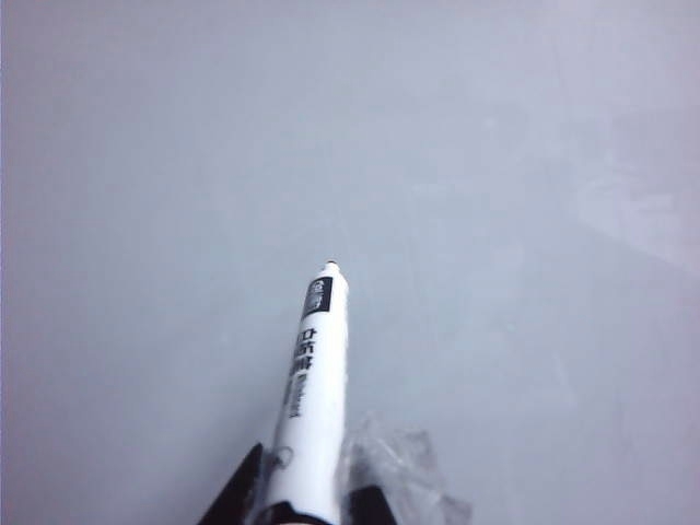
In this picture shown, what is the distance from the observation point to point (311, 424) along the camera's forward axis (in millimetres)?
98
